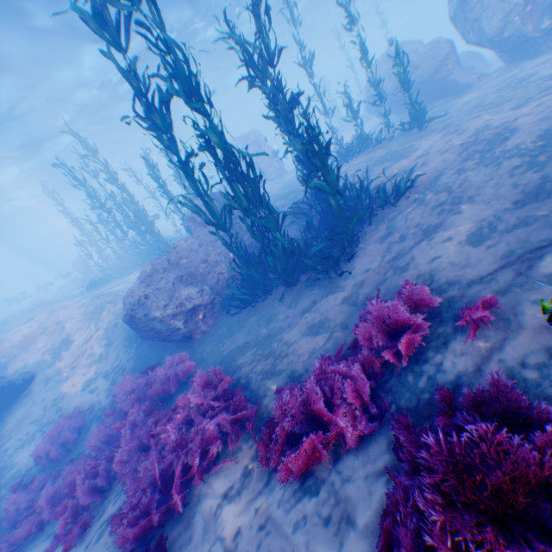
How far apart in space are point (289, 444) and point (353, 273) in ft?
11.9

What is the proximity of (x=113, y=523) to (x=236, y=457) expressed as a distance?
186cm

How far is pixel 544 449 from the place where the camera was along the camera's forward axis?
1.53 m

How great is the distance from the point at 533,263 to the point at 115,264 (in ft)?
79.2

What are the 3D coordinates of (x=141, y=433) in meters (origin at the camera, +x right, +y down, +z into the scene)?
(-2.59, 3.04, 5.32)

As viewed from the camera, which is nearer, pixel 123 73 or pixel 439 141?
pixel 123 73

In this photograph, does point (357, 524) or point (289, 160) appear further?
point (289, 160)

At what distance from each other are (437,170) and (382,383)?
5763 millimetres

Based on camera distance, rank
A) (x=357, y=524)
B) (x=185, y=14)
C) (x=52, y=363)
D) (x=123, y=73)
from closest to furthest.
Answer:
(x=357, y=524), (x=123, y=73), (x=52, y=363), (x=185, y=14)

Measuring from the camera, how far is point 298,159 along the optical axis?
7730 mm

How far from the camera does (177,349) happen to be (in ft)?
27.9

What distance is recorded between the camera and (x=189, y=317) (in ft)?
27.8

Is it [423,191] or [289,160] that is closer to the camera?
[423,191]

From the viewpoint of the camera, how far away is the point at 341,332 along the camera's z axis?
15.5ft

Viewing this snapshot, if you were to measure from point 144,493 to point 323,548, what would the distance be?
2.67 meters

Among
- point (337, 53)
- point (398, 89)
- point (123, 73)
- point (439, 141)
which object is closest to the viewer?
point (123, 73)

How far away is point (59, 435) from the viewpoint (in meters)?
8.24

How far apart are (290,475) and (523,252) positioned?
373 centimetres

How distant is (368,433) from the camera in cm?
289

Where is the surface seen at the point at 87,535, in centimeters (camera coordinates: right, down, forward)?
(-300, 413, 439)

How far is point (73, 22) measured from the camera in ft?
49.1

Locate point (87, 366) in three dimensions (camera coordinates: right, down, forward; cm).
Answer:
(-692, 331, 1014)

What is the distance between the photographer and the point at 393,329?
358 centimetres
